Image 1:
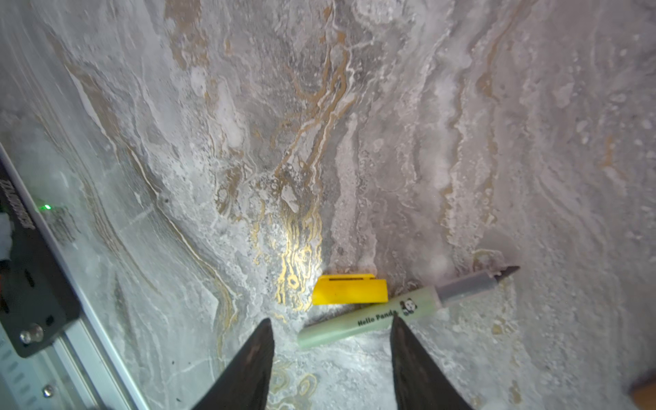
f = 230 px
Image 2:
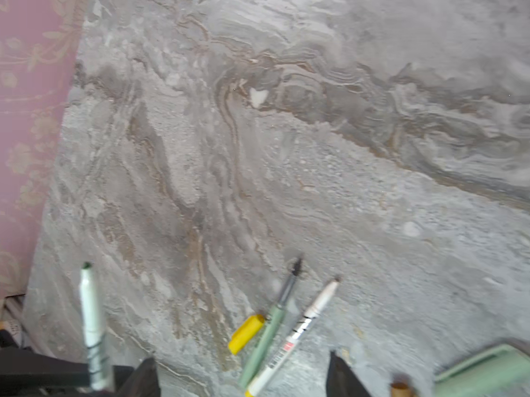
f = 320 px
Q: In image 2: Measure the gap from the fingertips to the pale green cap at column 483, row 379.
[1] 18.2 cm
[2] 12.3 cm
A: [1]
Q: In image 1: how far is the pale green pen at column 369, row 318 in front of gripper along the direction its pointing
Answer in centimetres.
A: 2.2 cm
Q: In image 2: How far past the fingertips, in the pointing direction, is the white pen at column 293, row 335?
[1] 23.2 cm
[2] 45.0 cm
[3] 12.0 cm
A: [3]
